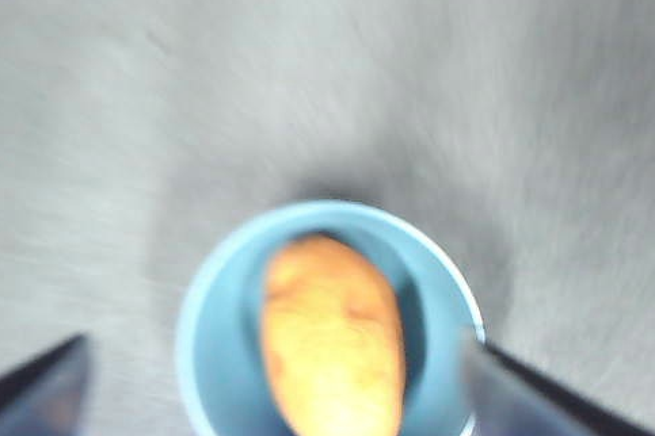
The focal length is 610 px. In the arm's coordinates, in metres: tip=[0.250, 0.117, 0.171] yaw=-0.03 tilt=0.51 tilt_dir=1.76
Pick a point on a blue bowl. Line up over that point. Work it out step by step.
Blue bowl: at (227, 409)
Going straight down, the gripper lands at: (315, 330)
Offset right in the image ≈ -0.038 m
Offset up in the image ≈ -0.035 m
Image right, in the arm's axes = (cos(yaw), sin(yaw)) = (cos(-0.03), sin(-0.03)) = (1.000, -0.030)
Image up, in the arm's axes = (-sin(yaw), cos(yaw)) = (0.030, 1.000)
Move = offset right × image right + offset up × image up = -0.038 × (1.000, -0.030) + (-0.035) × (0.030, 1.000) = (-0.039, -0.034) m
Target = tip + move = (0.250, 0.117) + (-0.039, -0.034) = (0.211, 0.083) m
Length of the move = √((-0.039)² + (-0.034)²) = 0.052 m
Lined up before moving (within 0.02 m)? 0.052 ≥ 0.02, so no
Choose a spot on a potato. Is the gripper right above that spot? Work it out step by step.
Potato: at (334, 350)
Going straight down, the gripper lands at: (315, 330)
Offset right in the image ≈ 0.007 m
Offset up in the image ≈ -0.007 m
Image right, in the arm's axes = (cos(yaw), sin(yaw)) = (cos(-0.03), sin(-0.03)) = (1.000, -0.030)
Image up, in the arm's axes = (-sin(yaw), cos(yaw)) = (0.030, 1.000)
Move = offset right × image right + offset up × image up = 0.007 × (1.000, -0.030) + (-0.007) × (0.030, 1.000) = (0.007, -0.007) m
Target = tip + move = (0.250, 0.117) + (0.007, -0.007) = (0.257, 0.110) m
Length of the move = √(0.007² + (-0.007)²) = 0.010 m
Lined up (within 0.02 m)? 0.010 < 0.02, so yes
